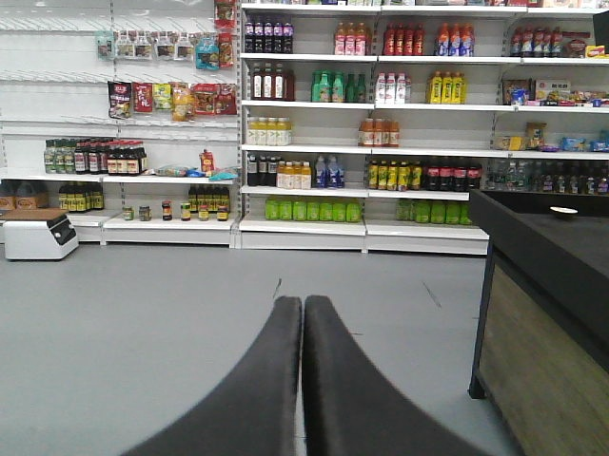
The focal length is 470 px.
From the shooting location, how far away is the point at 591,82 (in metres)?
3.221

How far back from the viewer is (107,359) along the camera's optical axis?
1867 millimetres

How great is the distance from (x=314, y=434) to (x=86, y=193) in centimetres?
374.3

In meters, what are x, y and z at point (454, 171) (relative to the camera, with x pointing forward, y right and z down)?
(3.243, 1.048, -0.287)

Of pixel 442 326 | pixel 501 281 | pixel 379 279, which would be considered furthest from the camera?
pixel 379 279

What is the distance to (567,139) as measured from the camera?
325.2cm

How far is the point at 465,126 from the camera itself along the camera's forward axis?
11.043 feet

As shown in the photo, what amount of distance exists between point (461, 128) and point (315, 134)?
1036 millimetres

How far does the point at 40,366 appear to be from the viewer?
1.811 meters

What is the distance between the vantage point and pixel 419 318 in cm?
229.2

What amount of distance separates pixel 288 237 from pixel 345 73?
3.972 feet

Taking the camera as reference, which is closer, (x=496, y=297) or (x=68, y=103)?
(x=496, y=297)

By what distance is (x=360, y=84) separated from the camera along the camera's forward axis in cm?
329.5

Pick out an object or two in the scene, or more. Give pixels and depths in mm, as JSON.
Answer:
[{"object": "counter", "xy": [547, 314], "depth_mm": 1176}]

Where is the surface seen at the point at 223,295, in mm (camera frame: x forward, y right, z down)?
(2487, -412, 437)

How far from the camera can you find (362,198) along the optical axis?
3.454 meters

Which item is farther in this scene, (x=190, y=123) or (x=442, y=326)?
(x=190, y=123)

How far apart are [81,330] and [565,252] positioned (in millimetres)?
1923
